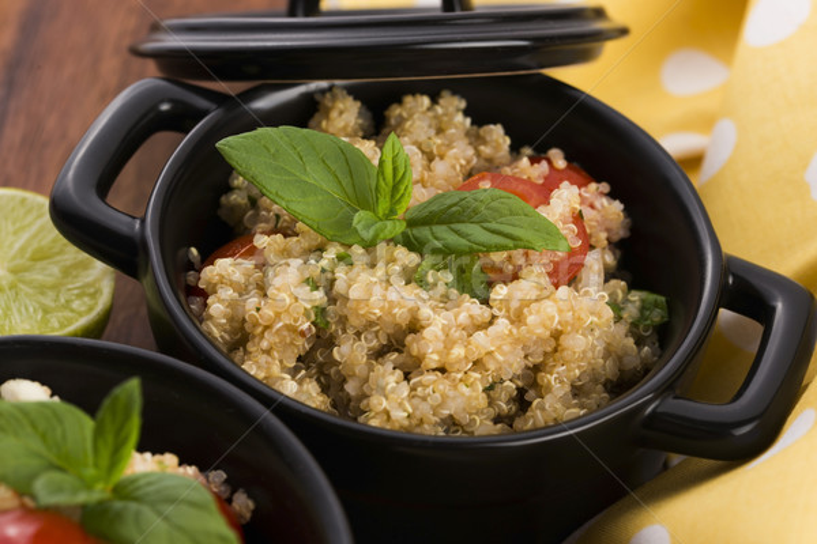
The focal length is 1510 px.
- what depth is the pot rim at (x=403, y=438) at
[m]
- 0.251 meters
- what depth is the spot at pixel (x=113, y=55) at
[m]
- 0.394 meters
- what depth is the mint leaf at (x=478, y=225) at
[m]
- 0.279 meters
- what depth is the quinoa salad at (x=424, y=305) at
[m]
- 0.272 meters
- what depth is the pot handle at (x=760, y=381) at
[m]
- 0.274 meters
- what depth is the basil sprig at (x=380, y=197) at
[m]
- 0.283 meters
